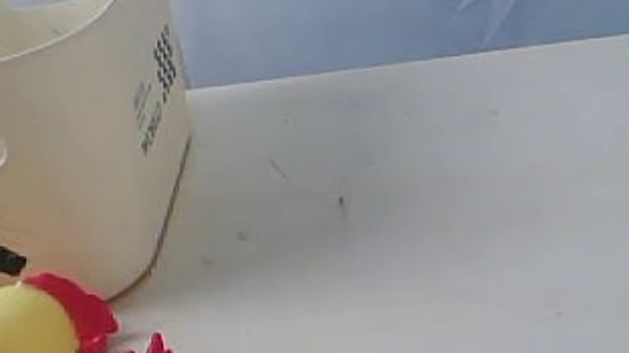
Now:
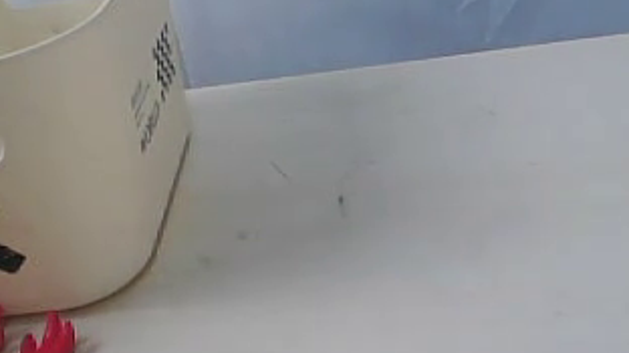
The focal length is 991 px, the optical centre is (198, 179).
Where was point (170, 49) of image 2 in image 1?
[171, 50]
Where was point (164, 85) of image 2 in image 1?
[165, 87]
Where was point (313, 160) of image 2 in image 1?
[314, 161]
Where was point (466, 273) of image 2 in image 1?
[468, 275]
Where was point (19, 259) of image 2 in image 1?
[20, 261]
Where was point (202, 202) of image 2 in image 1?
[203, 203]
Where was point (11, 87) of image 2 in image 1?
[12, 89]
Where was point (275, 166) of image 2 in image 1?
[276, 167]
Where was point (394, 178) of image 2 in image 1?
[395, 179]
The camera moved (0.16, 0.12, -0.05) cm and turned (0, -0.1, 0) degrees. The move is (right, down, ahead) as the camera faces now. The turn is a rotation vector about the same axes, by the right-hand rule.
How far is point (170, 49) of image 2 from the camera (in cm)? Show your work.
Same point in image 1: (171, 50)
Lens distortion: small
With the camera's turn undone = (171, 50) rotated by (0, 0.1, 0) degrees = (173, 50)
Disparity in x = 173 - 170 = 3 px, too small to triangulate
Estimated depth ≈ 58.3 cm
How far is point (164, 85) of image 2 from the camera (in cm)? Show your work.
Same point in image 1: (165, 87)
Lens distortion: small
With the camera's turn undone = (165, 87) rotated by (0, 0.1, 0) degrees = (167, 87)
Disparity in x = 167 - 164 = 3 px, too small to triangulate
Estimated depth ≈ 56.1 cm
